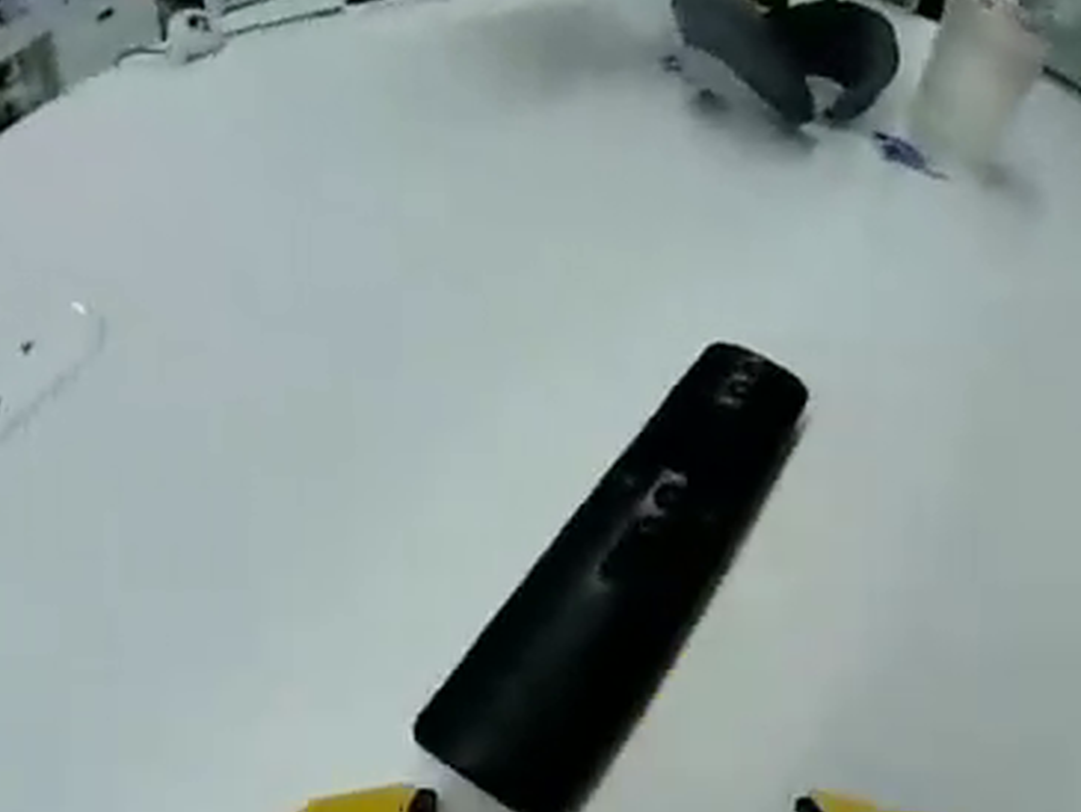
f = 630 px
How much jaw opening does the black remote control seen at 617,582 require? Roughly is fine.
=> 0.04 meters
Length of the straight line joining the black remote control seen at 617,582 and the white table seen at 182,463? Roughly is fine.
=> 0.14 meters
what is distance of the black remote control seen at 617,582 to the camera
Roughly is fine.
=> 0.15 meters
